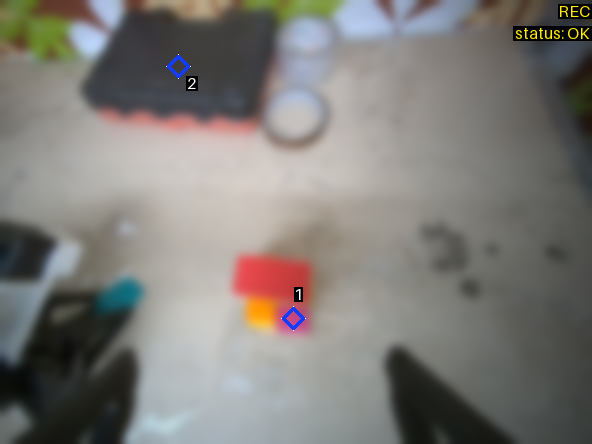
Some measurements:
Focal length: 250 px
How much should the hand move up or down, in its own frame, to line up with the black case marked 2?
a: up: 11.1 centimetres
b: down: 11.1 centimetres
a: up: 11.1 centimetres

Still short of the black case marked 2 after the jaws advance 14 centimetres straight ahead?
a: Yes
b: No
a: Yes

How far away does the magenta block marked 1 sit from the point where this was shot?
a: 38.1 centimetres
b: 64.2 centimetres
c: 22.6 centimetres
c: 22.6 centimetres

